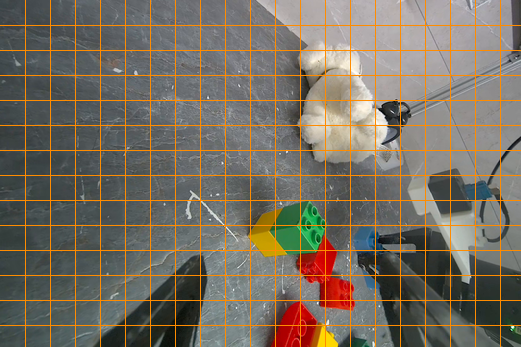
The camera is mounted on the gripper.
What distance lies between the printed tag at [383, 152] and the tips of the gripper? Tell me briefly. 0.326 m from the fingertips.
